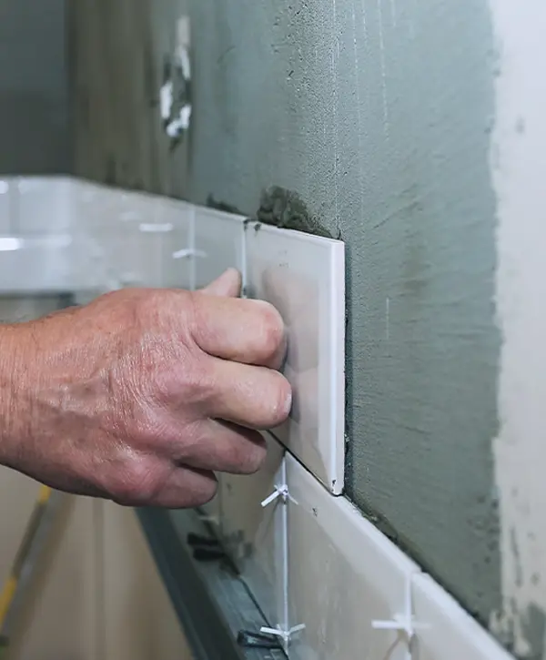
Q1. Depth reading at the plastic tile spacer seen at (x=283, y=633)?
A1. 54.7 centimeters

Q2. Depth reading at the white ceramic tile seen at (x=309, y=339)?
A2. 49.5 centimeters

Q3. So how long's the plastic tile spacer seen at (x=283, y=633)?
A3. 1.8 centimeters

